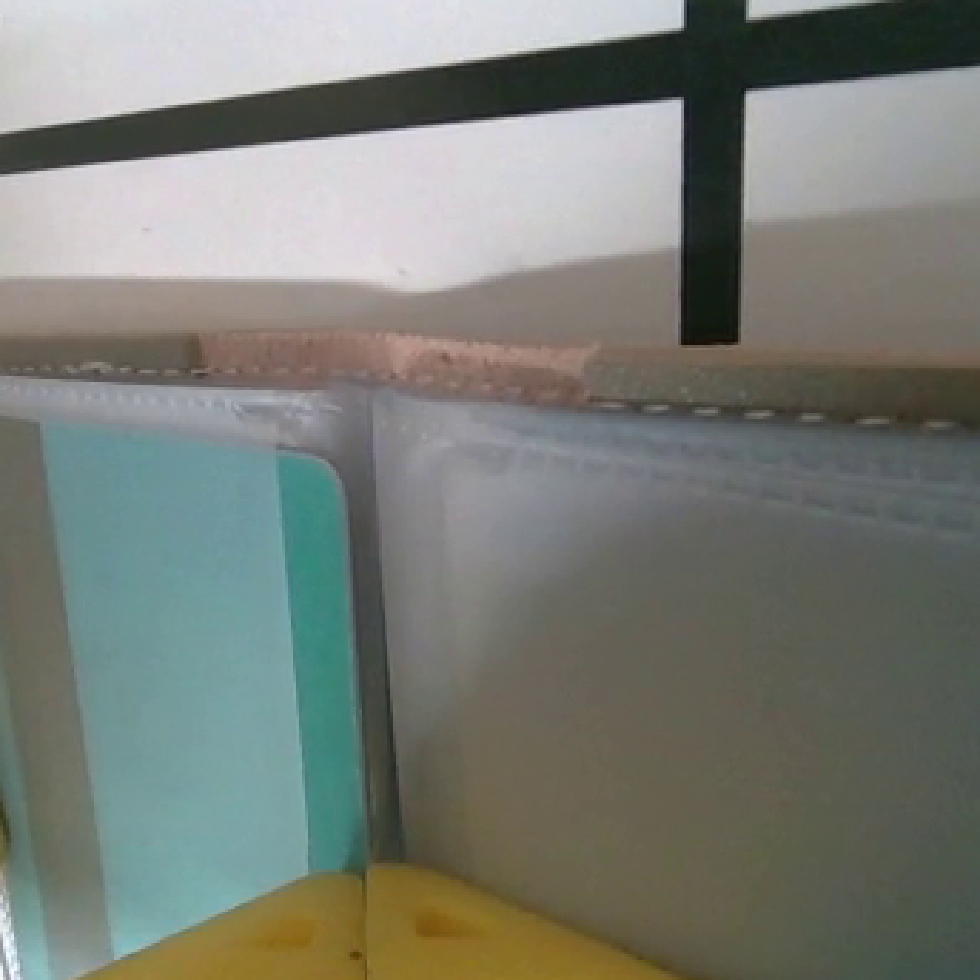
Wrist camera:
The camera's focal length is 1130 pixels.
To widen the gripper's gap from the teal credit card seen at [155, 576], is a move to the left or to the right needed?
right

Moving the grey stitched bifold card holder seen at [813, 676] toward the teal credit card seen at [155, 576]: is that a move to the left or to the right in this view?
left

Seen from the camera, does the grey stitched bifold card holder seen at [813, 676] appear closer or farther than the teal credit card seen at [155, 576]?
closer

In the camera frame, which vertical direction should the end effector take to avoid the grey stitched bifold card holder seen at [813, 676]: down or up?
down

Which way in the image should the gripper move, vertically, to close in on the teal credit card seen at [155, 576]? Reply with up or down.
up

